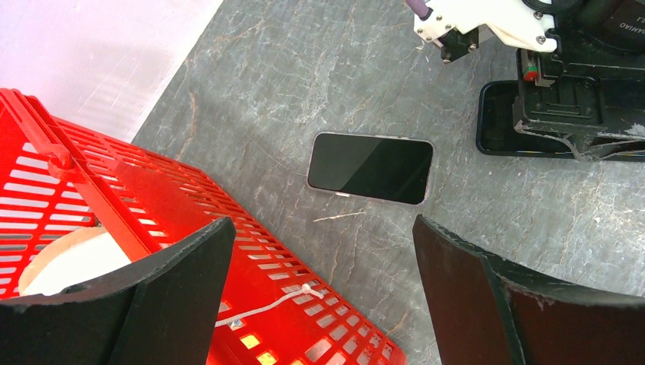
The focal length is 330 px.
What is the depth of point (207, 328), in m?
0.115
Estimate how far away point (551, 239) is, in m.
0.304
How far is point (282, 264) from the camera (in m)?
0.351
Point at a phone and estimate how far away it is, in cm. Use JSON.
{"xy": [370, 166], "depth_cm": 38.1}
